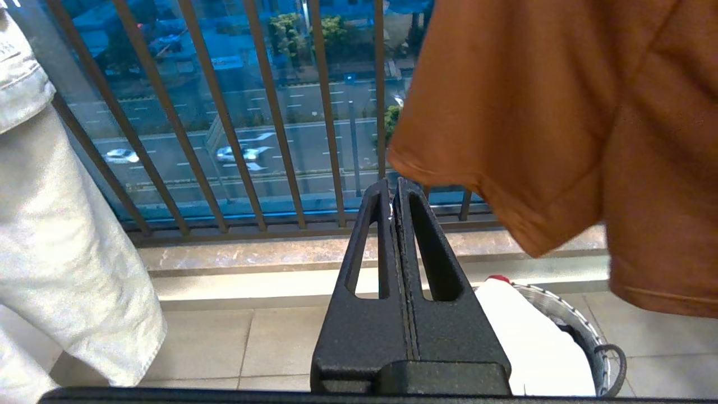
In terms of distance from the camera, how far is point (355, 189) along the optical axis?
1129 mm

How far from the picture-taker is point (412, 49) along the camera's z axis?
834 mm

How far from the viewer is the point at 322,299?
115.9 centimetres

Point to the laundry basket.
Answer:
(588, 337)
